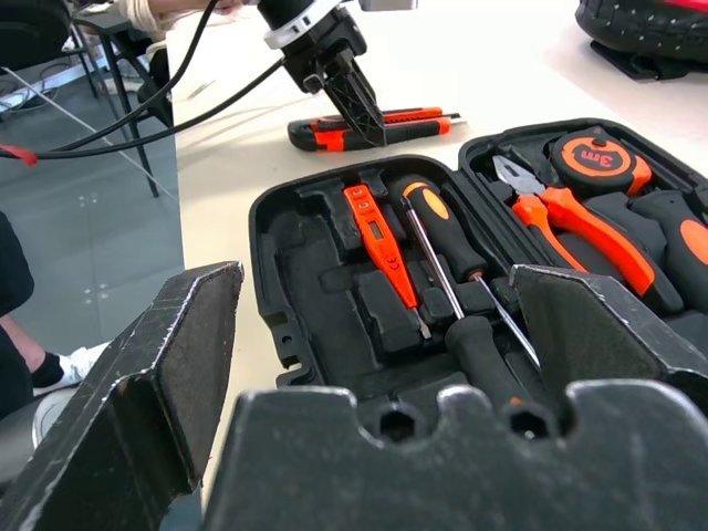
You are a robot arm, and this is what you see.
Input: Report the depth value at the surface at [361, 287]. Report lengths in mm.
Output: 239mm.
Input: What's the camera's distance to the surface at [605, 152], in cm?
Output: 30.5cm.
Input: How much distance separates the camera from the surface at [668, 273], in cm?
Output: 24.0cm.
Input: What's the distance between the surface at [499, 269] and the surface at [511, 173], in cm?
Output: 8.9cm.
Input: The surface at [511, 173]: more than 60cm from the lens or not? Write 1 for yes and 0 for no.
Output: 0
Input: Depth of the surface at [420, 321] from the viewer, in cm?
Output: 22.7cm.
